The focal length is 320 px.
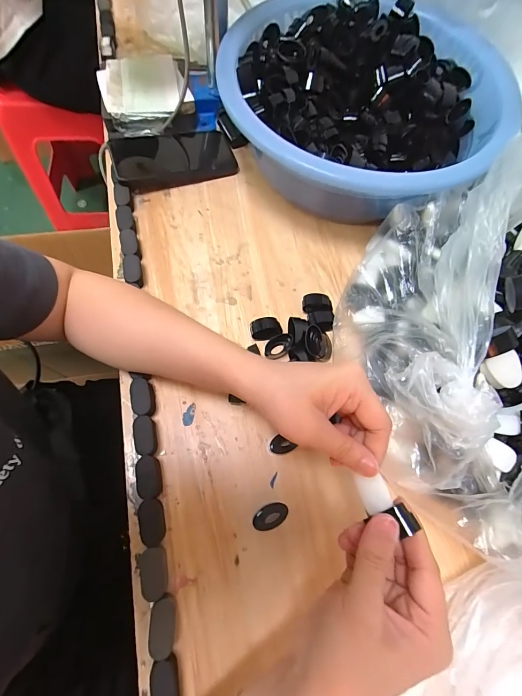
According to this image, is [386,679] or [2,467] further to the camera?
[2,467]

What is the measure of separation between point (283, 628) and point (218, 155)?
63.4 cm

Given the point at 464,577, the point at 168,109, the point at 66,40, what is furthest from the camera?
the point at 66,40

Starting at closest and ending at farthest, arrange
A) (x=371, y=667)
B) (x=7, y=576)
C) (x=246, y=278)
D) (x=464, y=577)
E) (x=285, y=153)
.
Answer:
(x=371, y=667) < (x=7, y=576) < (x=464, y=577) < (x=285, y=153) < (x=246, y=278)

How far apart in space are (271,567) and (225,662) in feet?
0.243

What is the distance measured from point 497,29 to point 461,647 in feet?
2.349

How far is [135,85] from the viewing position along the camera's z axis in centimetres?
45.6

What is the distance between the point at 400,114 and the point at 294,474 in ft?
1.630

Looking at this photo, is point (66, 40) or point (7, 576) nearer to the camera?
point (7, 576)

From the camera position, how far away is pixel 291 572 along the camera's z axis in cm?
27.4

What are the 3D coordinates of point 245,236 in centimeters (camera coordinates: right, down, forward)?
(-2.1, -14.4, 42.1)

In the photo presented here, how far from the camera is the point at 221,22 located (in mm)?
477

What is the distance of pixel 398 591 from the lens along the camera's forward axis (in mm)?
206

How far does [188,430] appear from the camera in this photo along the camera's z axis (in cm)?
31.8

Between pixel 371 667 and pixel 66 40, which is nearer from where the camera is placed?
pixel 371 667

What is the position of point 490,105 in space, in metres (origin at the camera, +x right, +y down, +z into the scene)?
(0.280, -0.296, 0.408)

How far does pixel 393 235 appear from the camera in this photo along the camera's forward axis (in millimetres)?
371

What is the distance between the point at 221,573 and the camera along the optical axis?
0.274 meters

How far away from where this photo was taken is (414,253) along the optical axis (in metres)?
0.355

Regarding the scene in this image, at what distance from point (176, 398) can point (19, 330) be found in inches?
5.80

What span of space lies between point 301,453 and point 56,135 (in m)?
0.972

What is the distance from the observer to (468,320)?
0.255 metres

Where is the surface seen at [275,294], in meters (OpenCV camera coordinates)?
(0.017, -0.064, 0.393)
